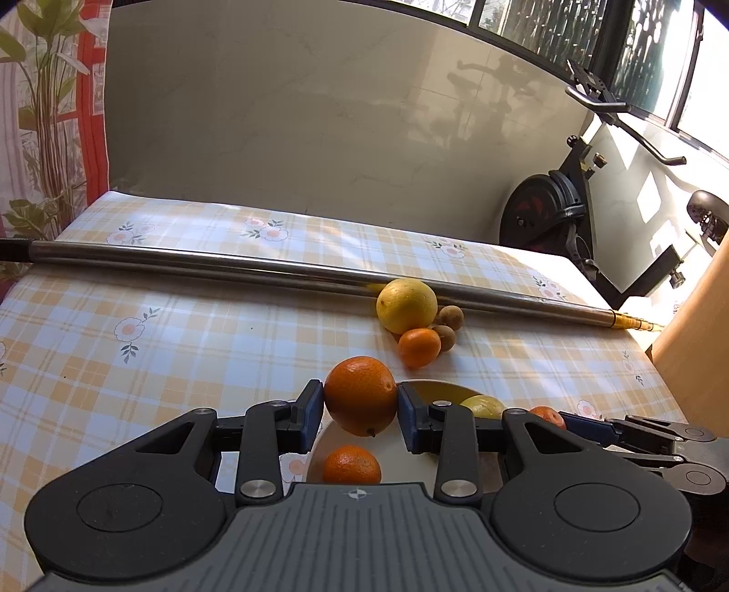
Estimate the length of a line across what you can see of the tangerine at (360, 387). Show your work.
True span: about 3.5 cm
Edge pixels: (360, 356), (360, 436)
Apparent span = 436 - 356 = 80 px
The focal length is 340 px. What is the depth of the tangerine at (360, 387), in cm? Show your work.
Depth = focal length * true span / apparent span = 340 * 3.5 / 80 = 14.9 cm
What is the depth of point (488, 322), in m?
0.39
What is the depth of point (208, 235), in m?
0.41
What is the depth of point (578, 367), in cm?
36.6
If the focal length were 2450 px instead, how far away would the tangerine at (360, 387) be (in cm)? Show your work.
Depth = focal length * true span / apparent span = 2450 * 3.5 / 80 = 107.2 cm
